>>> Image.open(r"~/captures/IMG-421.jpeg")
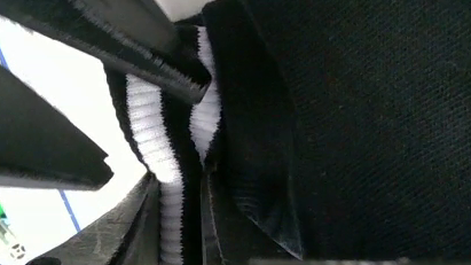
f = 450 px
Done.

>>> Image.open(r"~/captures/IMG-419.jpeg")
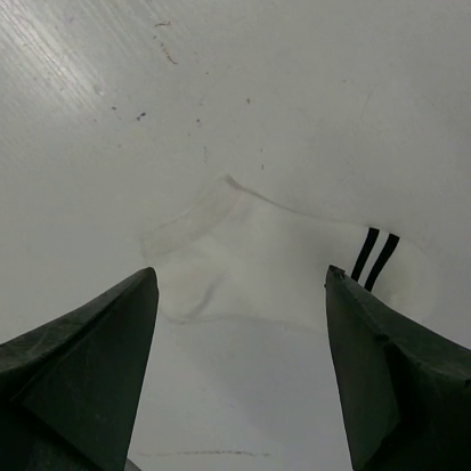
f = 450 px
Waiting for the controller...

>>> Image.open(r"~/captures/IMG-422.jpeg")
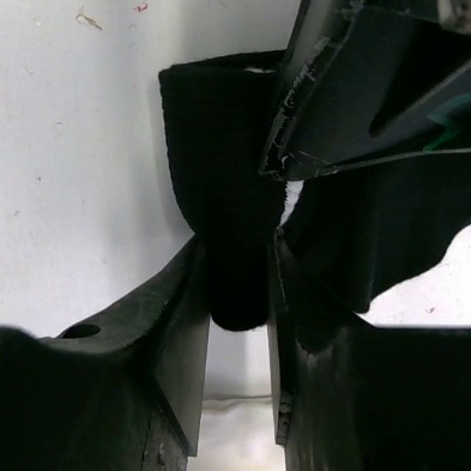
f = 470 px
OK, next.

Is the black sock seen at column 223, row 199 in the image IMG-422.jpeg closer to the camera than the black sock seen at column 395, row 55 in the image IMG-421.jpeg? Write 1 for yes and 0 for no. 0
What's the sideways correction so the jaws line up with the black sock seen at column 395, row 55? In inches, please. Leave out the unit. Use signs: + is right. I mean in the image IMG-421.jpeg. 1.8
